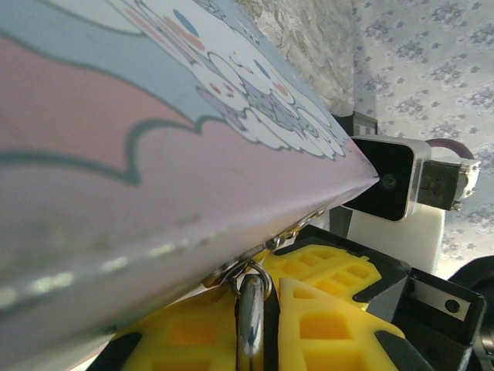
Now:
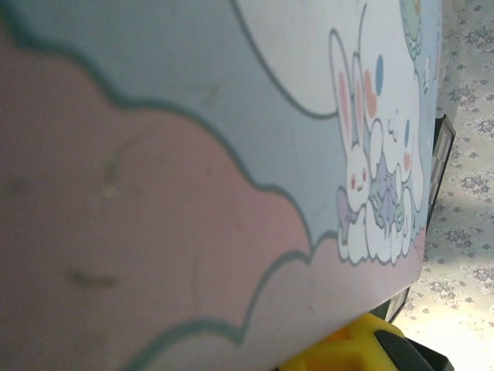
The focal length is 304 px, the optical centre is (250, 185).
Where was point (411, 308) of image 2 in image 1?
hidden
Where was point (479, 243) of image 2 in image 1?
hidden
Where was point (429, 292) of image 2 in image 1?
hidden
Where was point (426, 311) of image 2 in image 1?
hidden
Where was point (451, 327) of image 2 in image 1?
hidden
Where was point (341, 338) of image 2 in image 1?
on the gripper
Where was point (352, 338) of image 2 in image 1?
on the gripper
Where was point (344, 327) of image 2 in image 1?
on the gripper
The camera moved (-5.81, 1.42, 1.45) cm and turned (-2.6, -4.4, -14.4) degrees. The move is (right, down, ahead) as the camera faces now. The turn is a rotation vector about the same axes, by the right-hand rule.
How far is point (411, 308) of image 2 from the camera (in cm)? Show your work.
In image 1: hidden, so can't triangulate
Depth: about 66.5 cm
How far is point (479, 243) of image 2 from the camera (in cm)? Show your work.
In image 1: hidden, so can't triangulate
Depth: about 59.8 cm
